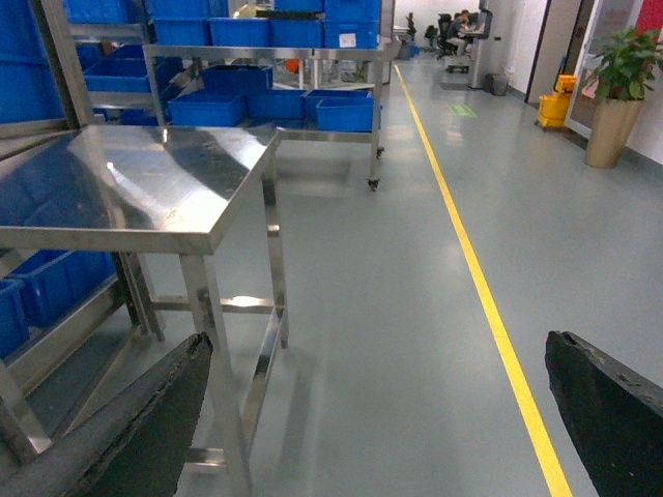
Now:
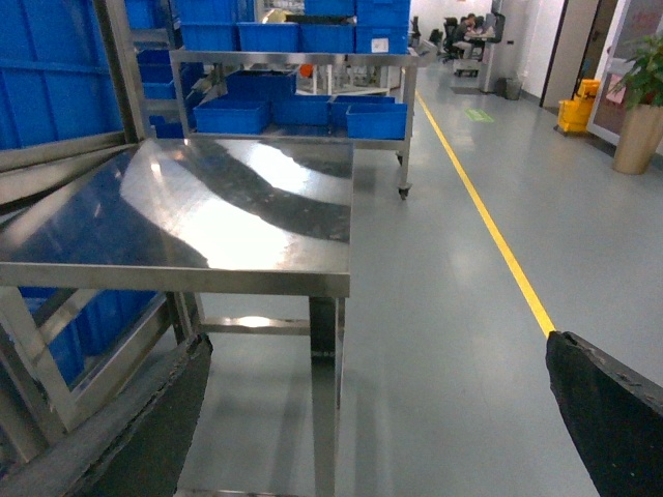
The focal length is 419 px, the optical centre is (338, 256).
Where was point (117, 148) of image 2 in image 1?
[58, 133]
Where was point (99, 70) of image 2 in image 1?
[40, 61]
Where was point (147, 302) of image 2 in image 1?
[99, 282]
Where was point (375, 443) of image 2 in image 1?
[307, 412]
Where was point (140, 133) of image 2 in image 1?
[82, 119]
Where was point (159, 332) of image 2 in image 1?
[110, 309]
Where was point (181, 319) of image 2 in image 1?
[134, 298]
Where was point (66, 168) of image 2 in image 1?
[2, 148]
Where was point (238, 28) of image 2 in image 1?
[209, 23]
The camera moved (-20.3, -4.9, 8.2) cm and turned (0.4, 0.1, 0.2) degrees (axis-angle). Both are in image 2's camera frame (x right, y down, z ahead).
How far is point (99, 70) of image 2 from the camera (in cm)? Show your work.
In image 1: (40, 61)
Lens distortion: small
Corrected for the turn = (40, 61) rotated by (-0.4, -0.1, -0.2) degrees = (39, 65)
Disparity in x = 39 - 99 = -60 px
Pixels from centre = 39 - 338 = -299 px
Depth = (focal length · move right - pixels from centre · move ahead) / disparity = (419 · (-20.3) - (-299) · 8.2) / (-60) = (-8505.7 - (-2451.8)) / (-60) = -6053.9 / (-60) = 100.9 cm
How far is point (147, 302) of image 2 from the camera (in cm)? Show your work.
In image 1: (99, 282)
Lens distortion: small
Corrected for the turn = (99, 282) rotated by (-0.4, -0.1, -0.2) degrees = (98, 286)
Disparity in x = 98 - 147 = -49 px
Pixels from centre = 98 - 338 = -240 px
Depth = (focal length · move right - pixels from centre · move ahead) / disparity = (419 · (-20.3) - (-240) · 8.2) / (-49) = (-8505.7 - (-1968)) / (-49) = -6537.7 / (-49) = 133.4 cm
